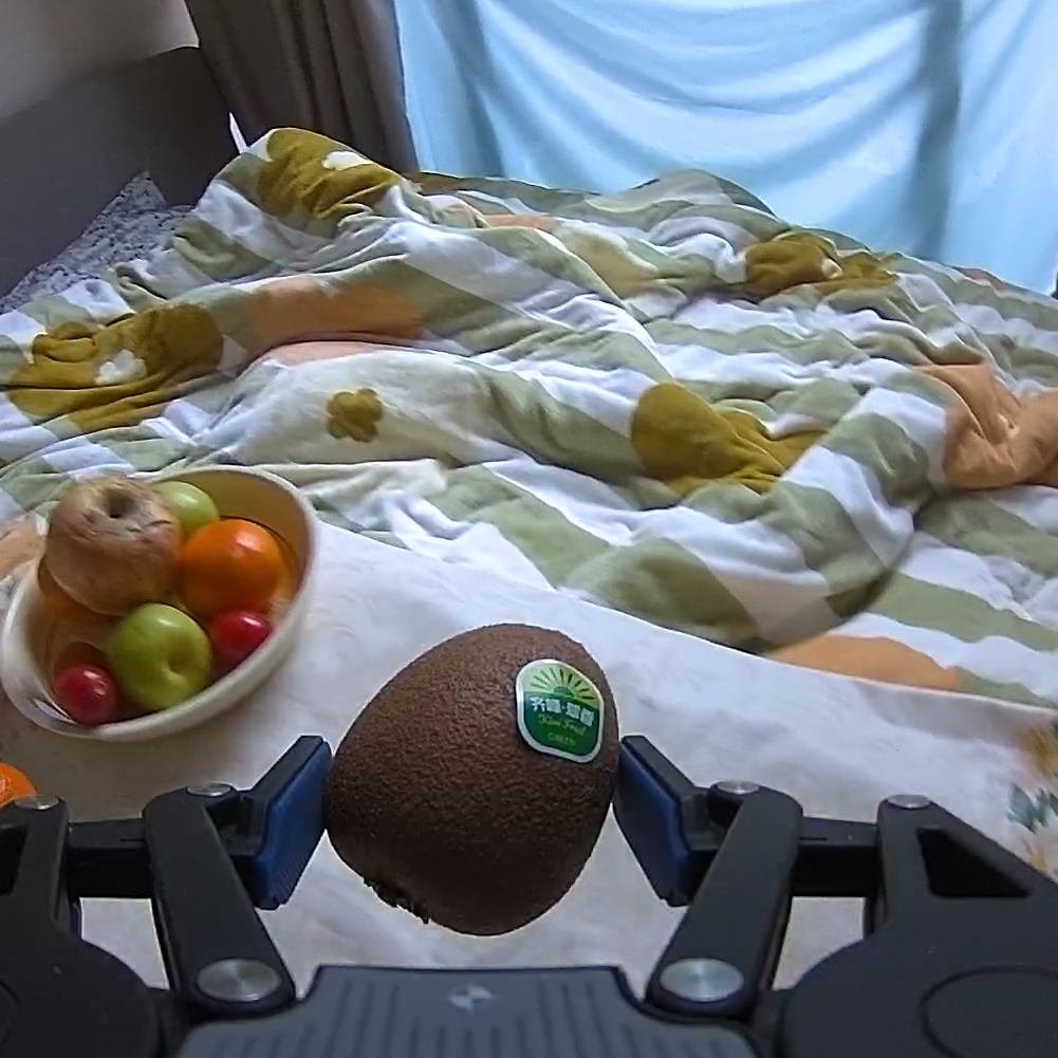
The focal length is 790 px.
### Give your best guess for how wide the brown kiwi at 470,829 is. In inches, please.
1.7

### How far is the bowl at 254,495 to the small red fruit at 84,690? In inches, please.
6.5

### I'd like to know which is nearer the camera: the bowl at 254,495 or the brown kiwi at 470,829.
brown kiwi

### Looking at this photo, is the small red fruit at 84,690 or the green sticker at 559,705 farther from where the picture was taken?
small red fruit

